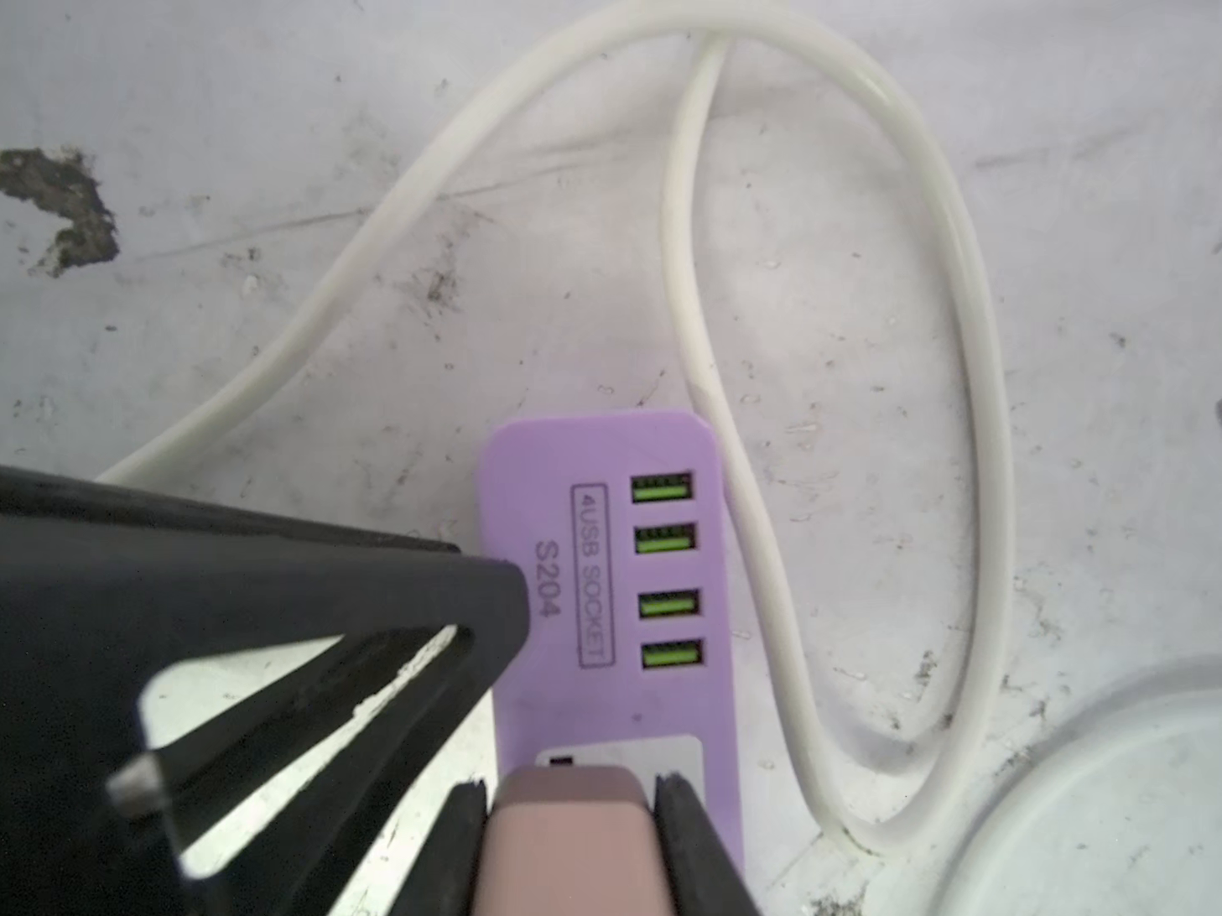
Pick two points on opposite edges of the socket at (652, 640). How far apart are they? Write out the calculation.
Real size ≈ 4.1 cm
Opposite edges: (524, 647), (729, 636)
Size in pixels = √((729 − 524)² + (647 − 636)²) = 205 px
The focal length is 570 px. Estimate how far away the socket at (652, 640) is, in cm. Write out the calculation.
Distance from the camera = focal length × real size / size in pixels = 570 × 4.1 / 205 = 11.4 cm
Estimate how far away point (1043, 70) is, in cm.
14.9
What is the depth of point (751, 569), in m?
0.146
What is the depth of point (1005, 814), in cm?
15.0
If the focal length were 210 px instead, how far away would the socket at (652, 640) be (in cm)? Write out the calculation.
Distance from the camera = focal length × real size / size in pixels = 210 × 4.1 / 205 = 4.2 cm
